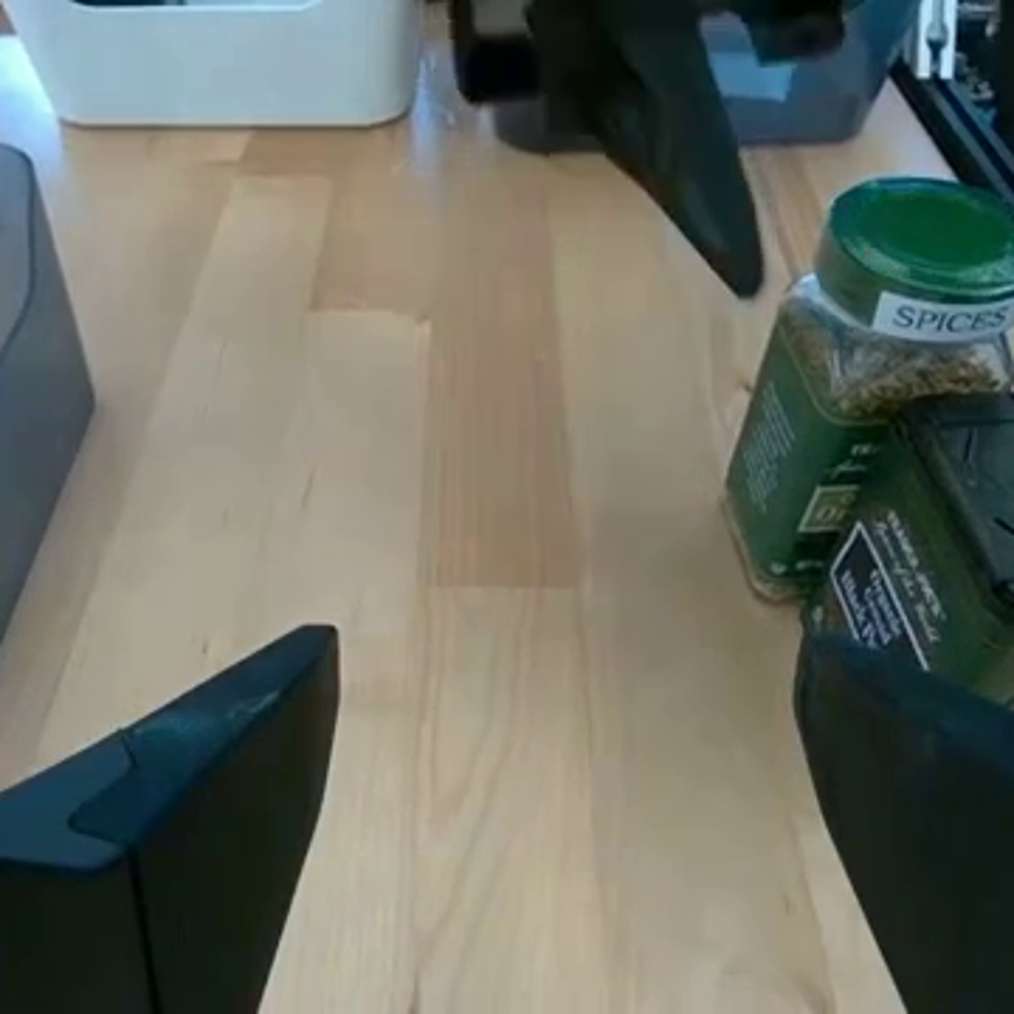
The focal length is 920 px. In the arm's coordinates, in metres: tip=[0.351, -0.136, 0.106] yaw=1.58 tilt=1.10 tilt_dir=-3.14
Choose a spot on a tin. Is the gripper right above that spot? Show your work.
Tin: pixel (990, 559)
Spot straight below the gripper: (507, 982)
Gap right in the image ≈ 0.088 m
Gap up in the image ≈ 0.050 m
Image right, in the arm's axes = (cos(yaw), sin(yaw)) = (cos(1.58), sin(1.58)) = (-0.009, 1.000)
Image up, in the arm's axes = (-sin(yaw), cos(yaw)) = (-1.000, -0.009)
Move = gap right × image right + gap up × image up = 0.088 × (-0.009, 1.000) + 0.050 × (-1.000, -0.009) = (-0.051, 0.088) m
New position = tip + move = (0.351, -0.136) + (-0.051, 0.088) = (0.300, -0.048) m
Length of the move = √((-0.051)² + 0.088²) = 0.102 m
Lined up (within 0.02 m)? 0.102 ≥ 0.02, so no
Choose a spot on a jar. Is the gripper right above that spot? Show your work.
Jar: pixel (883, 381)
Spot straight below the gripper: (507, 982)
Gap right in the image ≈ 0.081 m
Gap up in the image ≈ 0.096 m
Image right, in the arm's axes = (cos(yaw), sin(yaw)) = (cos(1.58), sin(1.58)) = (-0.009, 1.000)
Image up, in the arm's axes = (-sin(yaw), cos(yaw)) = (-1.000, -0.009)
Move = gap right × image right + gap up × image up = 0.081 × (-0.009, 1.000) + 0.096 × (-1.000, -0.009) = (-0.097, 0.080) m
New position = tip + move = (0.351, -0.136) + (-0.097, 0.080) = (0.254, -0.056) m
Length of the move = √((-0.097)² + 0.080²) = 0.126 m
Lined up (within 0.02 m)? 0.126 ≥ 0.02, so no
